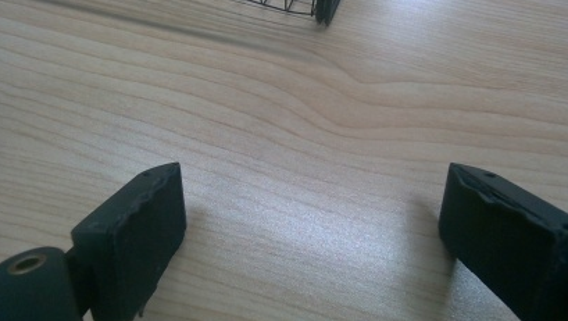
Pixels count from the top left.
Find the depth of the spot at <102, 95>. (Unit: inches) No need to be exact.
About 5 in
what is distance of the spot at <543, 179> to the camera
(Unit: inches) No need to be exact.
About 4 in
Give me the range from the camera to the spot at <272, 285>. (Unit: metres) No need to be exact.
About 0.09 m
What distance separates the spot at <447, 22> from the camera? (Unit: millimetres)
About 145 mm
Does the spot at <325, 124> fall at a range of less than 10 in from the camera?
Yes
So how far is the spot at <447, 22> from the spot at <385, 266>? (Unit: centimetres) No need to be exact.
About 12 cm
